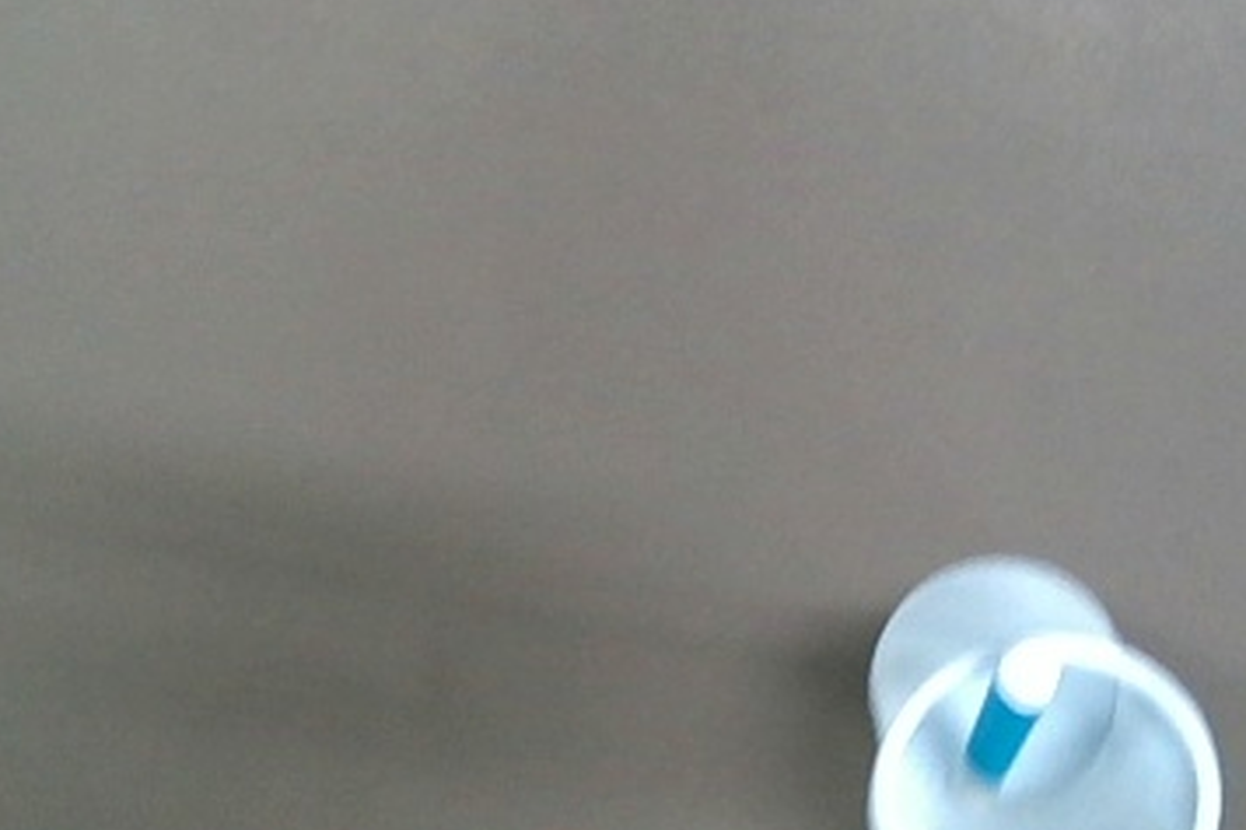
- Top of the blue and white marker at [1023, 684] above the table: 114 mm.
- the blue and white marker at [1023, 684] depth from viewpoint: 338 mm.
